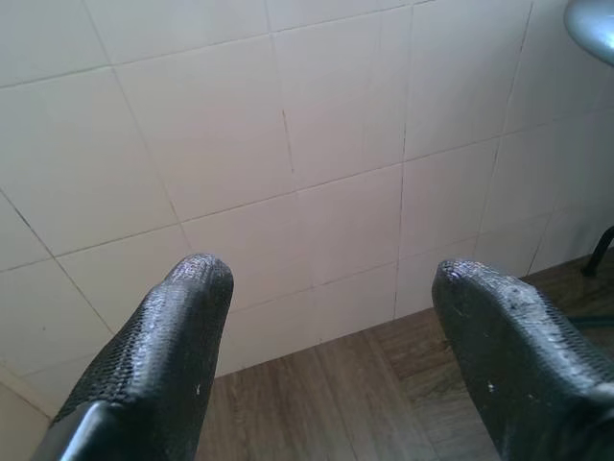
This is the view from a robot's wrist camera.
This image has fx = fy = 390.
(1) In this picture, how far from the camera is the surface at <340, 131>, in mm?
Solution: Around 592 mm.
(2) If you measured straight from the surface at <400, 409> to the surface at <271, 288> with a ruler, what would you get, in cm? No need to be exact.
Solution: Around 37 cm.
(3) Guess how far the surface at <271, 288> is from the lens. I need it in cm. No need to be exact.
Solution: Around 79 cm.
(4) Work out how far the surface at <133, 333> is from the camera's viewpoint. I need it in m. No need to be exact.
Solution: Around 0.06 m.
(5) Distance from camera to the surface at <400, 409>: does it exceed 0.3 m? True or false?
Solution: True.
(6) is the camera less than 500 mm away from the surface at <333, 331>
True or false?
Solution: False.
